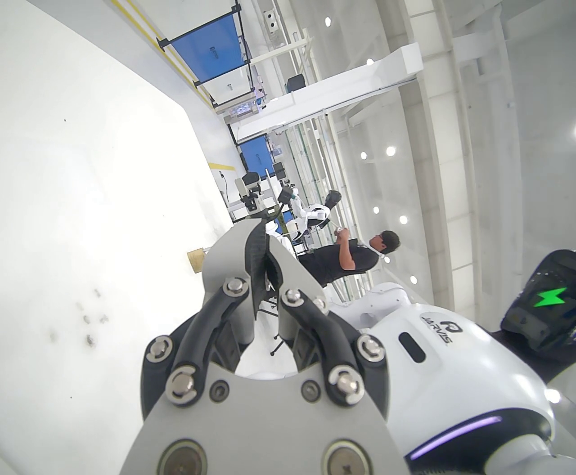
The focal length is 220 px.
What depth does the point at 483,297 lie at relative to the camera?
137.98 inches

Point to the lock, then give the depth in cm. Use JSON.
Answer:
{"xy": [196, 260], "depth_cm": 41.8}

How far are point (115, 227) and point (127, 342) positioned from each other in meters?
0.139

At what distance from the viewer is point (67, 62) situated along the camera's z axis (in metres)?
0.256

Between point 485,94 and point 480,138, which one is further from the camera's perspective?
point 480,138

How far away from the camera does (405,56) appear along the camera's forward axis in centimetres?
285.5

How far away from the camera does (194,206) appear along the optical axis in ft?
1.746

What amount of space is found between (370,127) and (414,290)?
3788 millimetres

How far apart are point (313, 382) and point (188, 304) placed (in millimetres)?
350

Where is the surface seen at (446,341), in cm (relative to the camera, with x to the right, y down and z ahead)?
(29.7, 17.3, 35.0)

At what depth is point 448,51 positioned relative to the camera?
2693mm

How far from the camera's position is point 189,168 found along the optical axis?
58.4 cm

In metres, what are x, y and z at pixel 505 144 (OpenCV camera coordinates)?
(2.926, -1.210, 2.460)

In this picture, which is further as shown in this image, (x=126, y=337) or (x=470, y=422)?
(x=470, y=422)

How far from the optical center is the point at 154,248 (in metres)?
0.327

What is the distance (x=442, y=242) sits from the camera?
12.621 feet

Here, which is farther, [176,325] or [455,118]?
[455,118]

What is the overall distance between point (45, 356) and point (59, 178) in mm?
170
